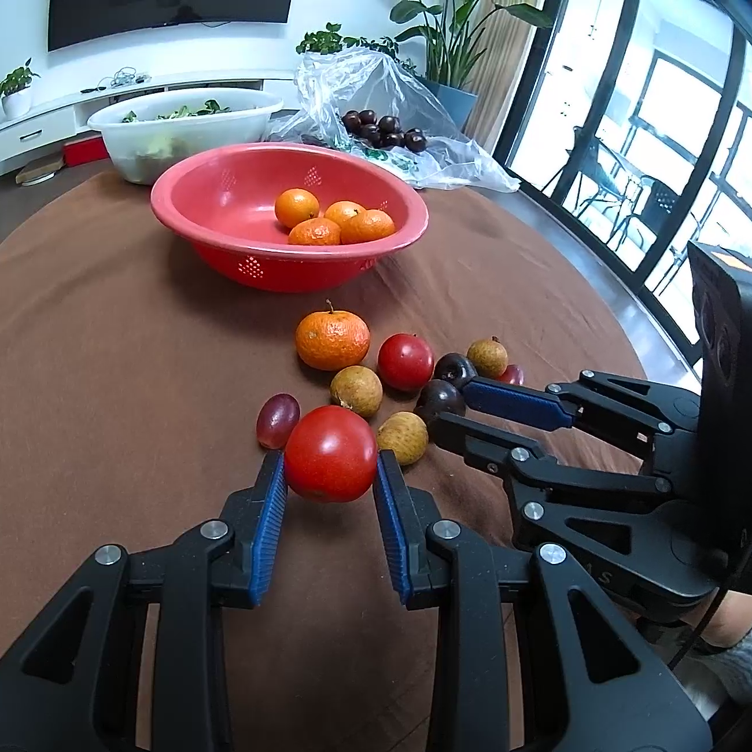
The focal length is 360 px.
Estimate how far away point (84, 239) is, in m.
0.247
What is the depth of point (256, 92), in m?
0.367
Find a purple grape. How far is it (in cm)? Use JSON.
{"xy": [277, 419], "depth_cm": 16.1}
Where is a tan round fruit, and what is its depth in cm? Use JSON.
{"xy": [402, 437], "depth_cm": 16.1}
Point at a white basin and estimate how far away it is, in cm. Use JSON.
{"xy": [183, 124], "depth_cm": 24.5}
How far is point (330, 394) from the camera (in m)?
0.193
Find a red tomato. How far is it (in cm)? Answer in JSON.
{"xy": [330, 453], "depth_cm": 10.7}
